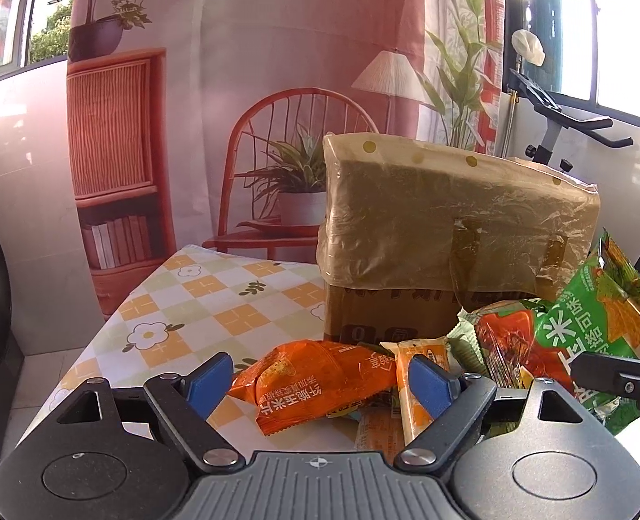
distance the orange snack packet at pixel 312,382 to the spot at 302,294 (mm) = 255
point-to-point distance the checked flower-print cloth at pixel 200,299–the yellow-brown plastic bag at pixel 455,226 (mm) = 351
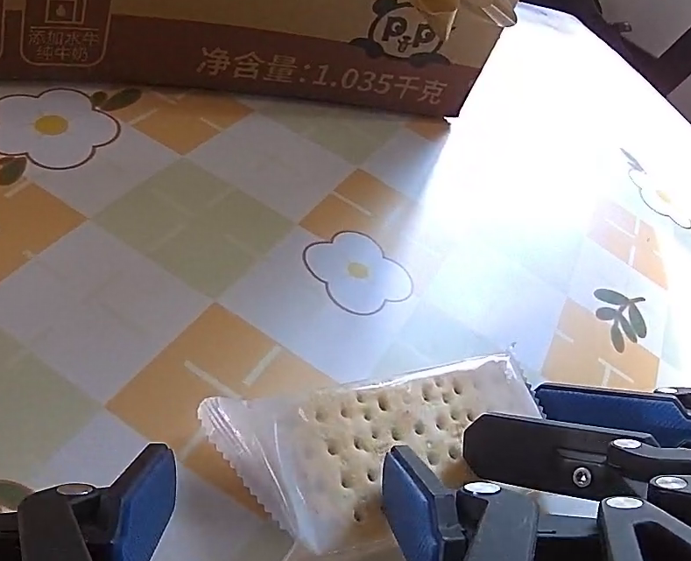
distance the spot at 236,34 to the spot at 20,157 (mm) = 107
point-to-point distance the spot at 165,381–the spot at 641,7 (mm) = 1386
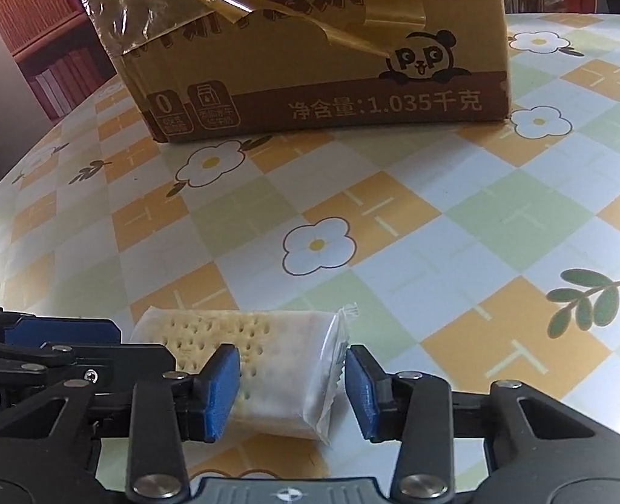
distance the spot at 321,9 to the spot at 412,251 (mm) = 151
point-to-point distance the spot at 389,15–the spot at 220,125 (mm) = 179
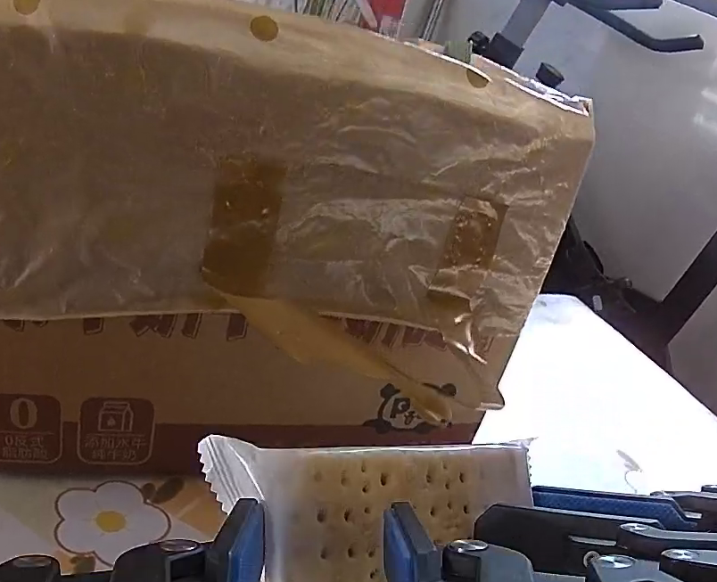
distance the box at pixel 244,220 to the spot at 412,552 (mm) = 181
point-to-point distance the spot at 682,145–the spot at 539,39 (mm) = 448
